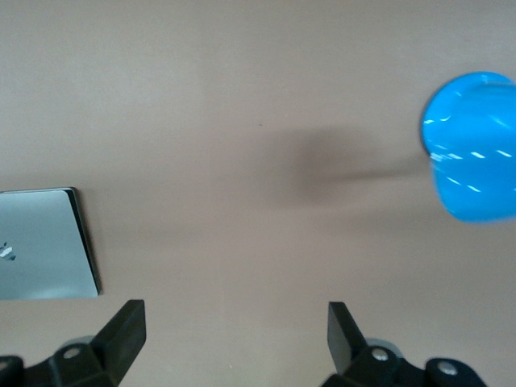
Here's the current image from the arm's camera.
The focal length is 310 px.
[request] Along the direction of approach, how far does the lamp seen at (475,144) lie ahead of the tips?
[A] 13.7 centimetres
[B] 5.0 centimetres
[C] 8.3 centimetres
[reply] C
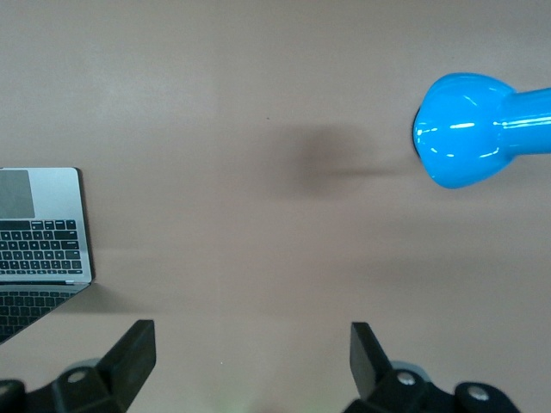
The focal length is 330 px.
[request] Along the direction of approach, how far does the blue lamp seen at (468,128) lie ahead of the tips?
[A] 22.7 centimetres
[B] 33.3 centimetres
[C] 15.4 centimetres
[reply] C
